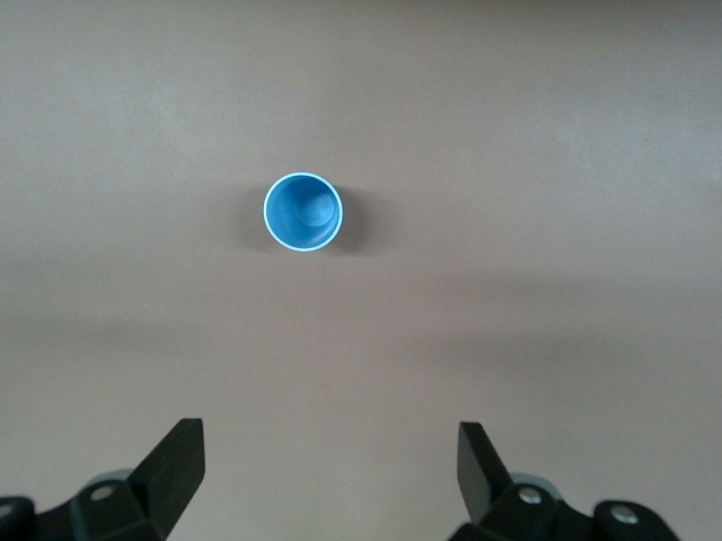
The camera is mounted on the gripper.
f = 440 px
depth of the spot at x=452, y=117 - 51.5 centimetres.
depth of the small light-blue plastic cup located at x=304, y=213 - 53.7 centimetres.
the small light-blue plastic cup located at x=304, y=213 distance from the spot at x=452, y=117 - 21.2 centimetres.
